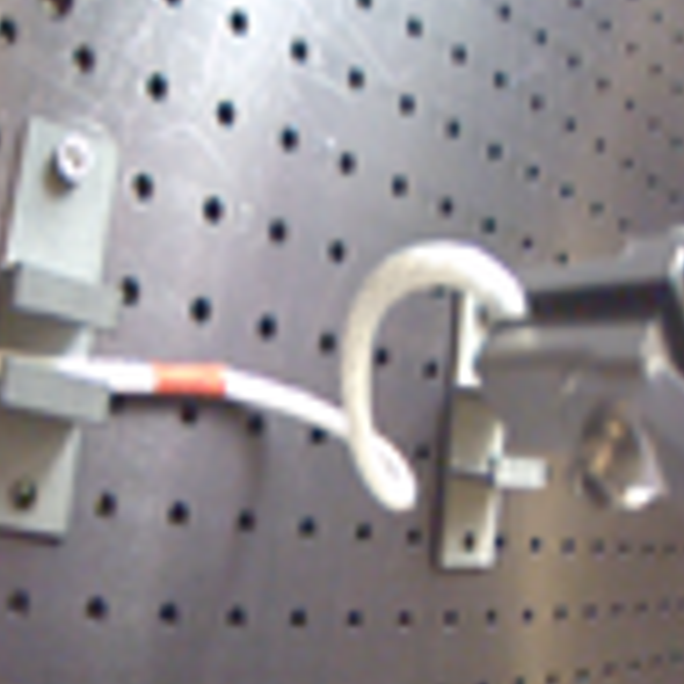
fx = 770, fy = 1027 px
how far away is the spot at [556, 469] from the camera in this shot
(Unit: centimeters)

The spot at [556, 469] sits about 33.9 centimeters away.

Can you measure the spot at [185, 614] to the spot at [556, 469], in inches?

It's about 7.2 inches.

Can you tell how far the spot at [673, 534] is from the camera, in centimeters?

It's roughly 40.2 centimeters from the lens.

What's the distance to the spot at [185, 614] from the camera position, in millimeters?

Roughly 236 millimeters from the viewpoint.

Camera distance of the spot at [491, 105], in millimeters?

About 312 millimeters.

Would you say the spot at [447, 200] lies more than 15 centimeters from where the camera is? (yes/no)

Yes

